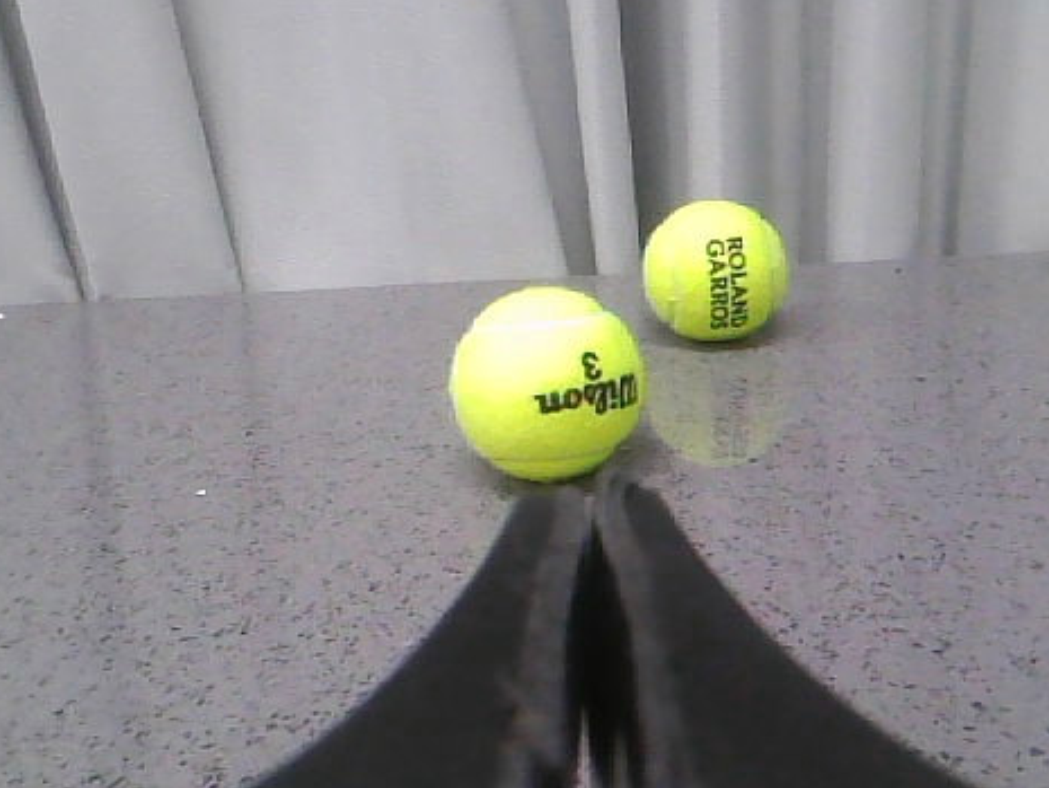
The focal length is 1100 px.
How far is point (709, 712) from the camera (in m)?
0.074
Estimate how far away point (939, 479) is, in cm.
38.2
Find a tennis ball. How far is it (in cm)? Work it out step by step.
Pixel: (547, 373)
Edges: (481, 454), (610, 312)
Size in pixels = √((610 - 481)² + (454 - 312)²) = 192 px
Actual size ≈ 6.7 cm
Depth = focal length · actual size / size in pixels = 1100 · 6.7 / 192 = 38.4 cm
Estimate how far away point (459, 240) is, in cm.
66.9
